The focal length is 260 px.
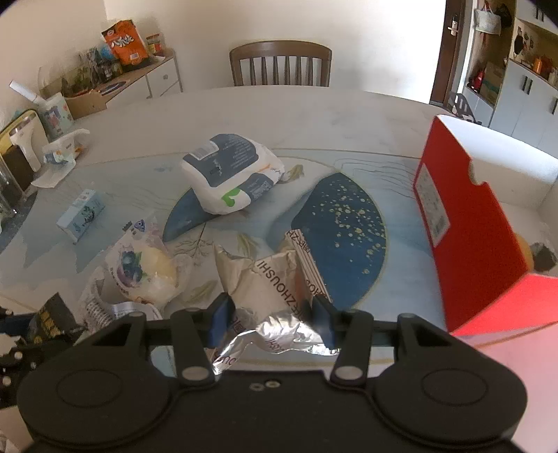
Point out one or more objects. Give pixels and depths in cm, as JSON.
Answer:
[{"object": "red box", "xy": [478, 223], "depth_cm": 15.9}, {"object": "small light-blue carton", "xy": [81, 214], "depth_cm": 27.3}, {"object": "blueberry pastry bag", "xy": [143, 272], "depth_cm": 19.4}, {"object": "wooden chair", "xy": [281, 49], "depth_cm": 92.0}, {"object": "sideboard", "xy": [106, 87], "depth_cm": 70.3}, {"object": "crumpled silver foil packet", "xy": [269, 293], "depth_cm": 13.2}]

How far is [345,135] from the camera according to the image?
387mm

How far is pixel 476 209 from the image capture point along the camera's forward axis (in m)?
0.162

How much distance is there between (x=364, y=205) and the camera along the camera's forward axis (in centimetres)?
28.7

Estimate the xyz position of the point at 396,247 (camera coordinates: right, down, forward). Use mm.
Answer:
(126, 10, 248)

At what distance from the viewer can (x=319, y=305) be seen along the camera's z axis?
0.397ft

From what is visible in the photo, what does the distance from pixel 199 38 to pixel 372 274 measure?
1267mm

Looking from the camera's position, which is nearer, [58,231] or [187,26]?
[58,231]

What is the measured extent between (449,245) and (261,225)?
193 millimetres

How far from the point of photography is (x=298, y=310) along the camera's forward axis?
132 millimetres

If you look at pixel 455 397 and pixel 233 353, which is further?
pixel 233 353

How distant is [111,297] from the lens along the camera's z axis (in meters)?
0.188

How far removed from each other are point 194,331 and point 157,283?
0.436 ft

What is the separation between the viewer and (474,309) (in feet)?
0.495

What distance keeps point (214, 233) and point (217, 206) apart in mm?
35

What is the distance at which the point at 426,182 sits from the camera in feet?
0.856

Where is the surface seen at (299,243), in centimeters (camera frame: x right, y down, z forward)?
(1.5, 0.3, 15.7)

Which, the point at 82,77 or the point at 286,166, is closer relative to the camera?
the point at 286,166
